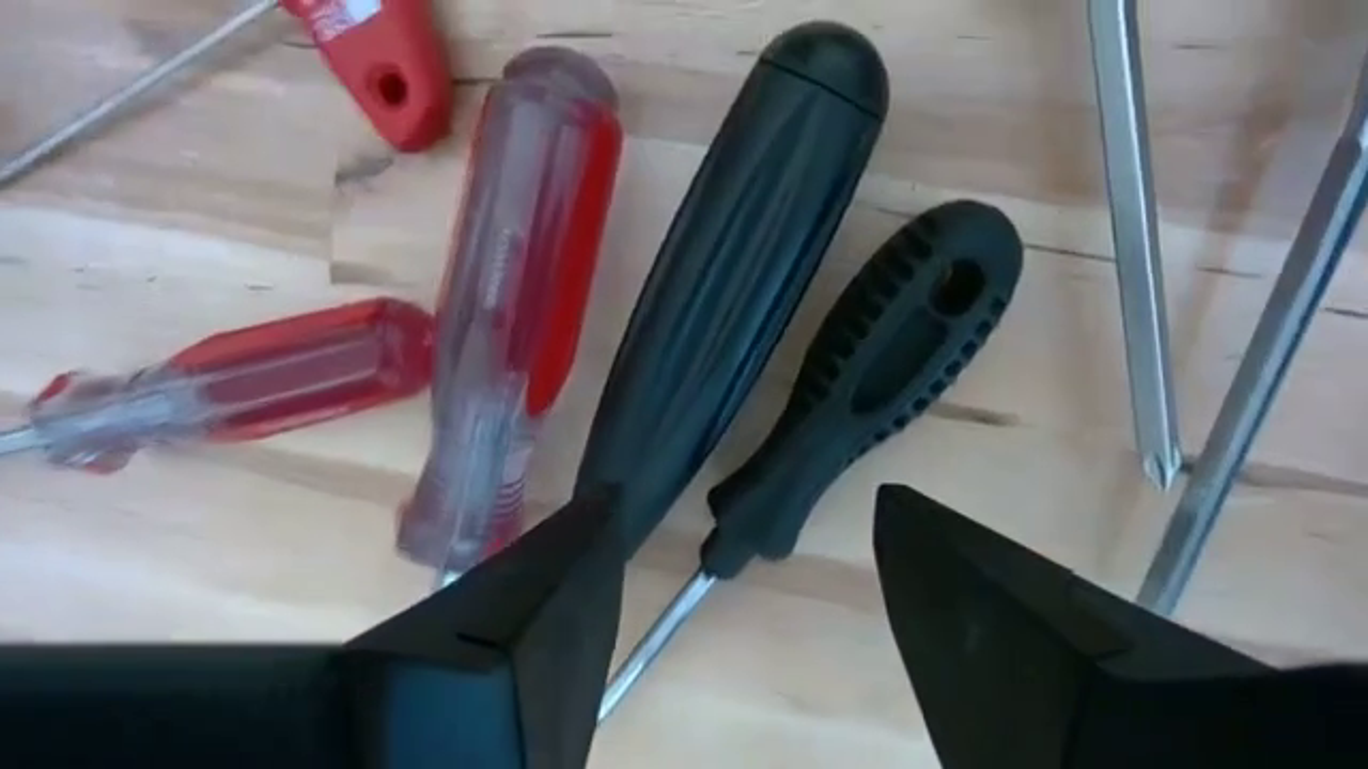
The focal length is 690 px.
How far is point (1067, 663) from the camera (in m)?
0.061
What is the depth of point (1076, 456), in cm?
14.9
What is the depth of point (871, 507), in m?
0.157
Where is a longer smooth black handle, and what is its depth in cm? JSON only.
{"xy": [781, 169], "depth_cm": 11.6}
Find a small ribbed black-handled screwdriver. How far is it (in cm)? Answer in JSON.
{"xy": [909, 321], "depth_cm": 12.5}
